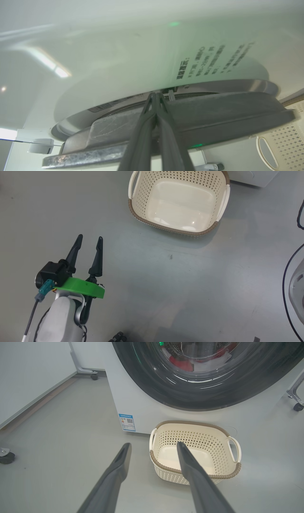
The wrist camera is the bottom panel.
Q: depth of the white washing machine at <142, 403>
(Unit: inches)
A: 18.8
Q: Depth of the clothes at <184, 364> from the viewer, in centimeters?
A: 37.7
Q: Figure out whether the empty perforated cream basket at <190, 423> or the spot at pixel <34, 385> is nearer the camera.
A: empty perforated cream basket at <190, 423>
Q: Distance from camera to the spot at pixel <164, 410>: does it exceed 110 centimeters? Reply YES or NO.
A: NO.
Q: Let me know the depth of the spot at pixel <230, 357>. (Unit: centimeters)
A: 33.5
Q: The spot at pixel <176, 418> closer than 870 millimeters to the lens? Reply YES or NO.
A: YES.
